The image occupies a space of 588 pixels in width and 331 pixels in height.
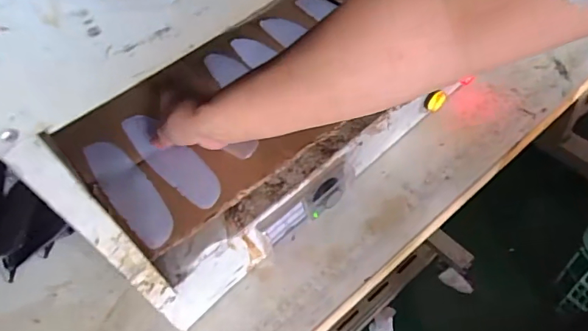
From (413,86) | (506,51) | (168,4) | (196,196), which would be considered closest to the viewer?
(168,4)

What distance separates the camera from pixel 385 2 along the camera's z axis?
0.984 ft

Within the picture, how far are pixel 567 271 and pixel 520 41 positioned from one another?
3.055 ft

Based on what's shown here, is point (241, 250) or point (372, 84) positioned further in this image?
point (241, 250)

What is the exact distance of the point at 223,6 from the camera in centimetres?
27.5

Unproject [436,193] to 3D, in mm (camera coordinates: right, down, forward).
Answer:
(165, 32, 551)

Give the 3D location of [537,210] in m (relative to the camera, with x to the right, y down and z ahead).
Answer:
(0.673, 0.125, 1.312)

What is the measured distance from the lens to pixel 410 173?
0.575m

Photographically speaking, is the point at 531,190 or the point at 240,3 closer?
the point at 240,3

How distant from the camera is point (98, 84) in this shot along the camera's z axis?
253 millimetres

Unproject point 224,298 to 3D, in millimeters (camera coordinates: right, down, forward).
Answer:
(-74, 142, 505)

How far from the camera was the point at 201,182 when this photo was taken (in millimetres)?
479

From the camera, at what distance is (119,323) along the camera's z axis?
1.676 ft

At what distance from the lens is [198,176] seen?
48.3 centimetres

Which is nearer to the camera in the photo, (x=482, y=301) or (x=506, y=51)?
(x=506, y=51)

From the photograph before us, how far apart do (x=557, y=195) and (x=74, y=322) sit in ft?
4.086

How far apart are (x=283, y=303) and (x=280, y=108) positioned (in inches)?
9.05

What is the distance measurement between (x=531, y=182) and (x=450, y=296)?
0.389 meters

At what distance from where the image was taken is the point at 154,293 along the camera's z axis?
0.411 metres

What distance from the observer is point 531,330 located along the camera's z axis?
1262 millimetres

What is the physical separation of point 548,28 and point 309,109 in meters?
0.165

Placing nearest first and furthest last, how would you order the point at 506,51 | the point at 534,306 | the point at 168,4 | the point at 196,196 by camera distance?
the point at 168,4, the point at 506,51, the point at 196,196, the point at 534,306

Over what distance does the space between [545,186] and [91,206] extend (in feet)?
4.283
